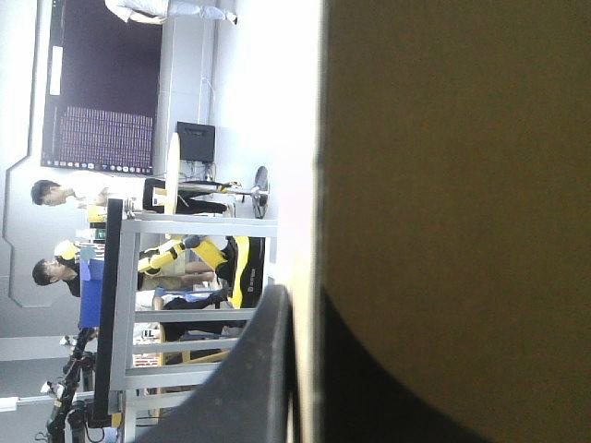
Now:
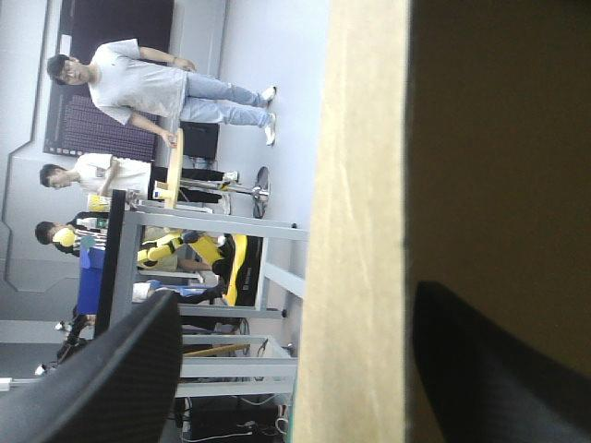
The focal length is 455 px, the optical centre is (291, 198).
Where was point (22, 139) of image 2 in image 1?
[19, 154]
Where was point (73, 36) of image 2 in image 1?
[64, 48]
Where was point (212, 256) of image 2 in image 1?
[215, 259]
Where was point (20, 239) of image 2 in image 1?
[22, 255]
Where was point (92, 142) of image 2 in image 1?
[90, 153]
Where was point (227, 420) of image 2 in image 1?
hidden
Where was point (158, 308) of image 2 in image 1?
on the gripper
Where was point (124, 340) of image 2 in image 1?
on the gripper
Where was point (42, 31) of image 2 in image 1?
[31, 45]
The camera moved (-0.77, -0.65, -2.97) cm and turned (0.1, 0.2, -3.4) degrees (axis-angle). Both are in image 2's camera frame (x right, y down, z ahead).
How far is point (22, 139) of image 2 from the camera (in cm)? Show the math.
Match in image 1: (19, 154)
Lens distortion: small
Without the rotation = (19, 154) rotated by (-0.1, -0.2, 3.4) degrees = (20, 139)
Shift in x = 20 - 22 = -2 px, too small to triangulate
Depth by eye ≈ 516.6 cm
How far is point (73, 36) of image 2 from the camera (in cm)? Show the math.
Match in image 1: (64, 48)
Lens distortion: small
Without the rotation = (64, 48) rotated by (-0.1, -0.2, 3.4) degrees = (71, 35)
Shift in x = 71 - 73 = -2 px, too small to triangulate
Depth by eye ≈ 524.9 cm
